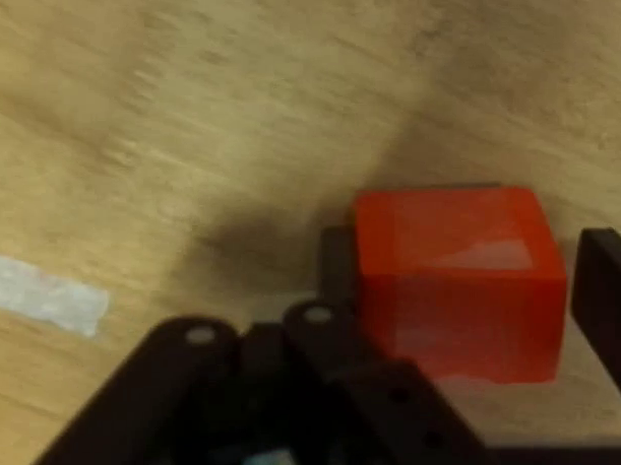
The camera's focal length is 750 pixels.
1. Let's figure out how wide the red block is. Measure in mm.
39
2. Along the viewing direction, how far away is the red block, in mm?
147
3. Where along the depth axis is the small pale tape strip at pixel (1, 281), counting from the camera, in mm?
172
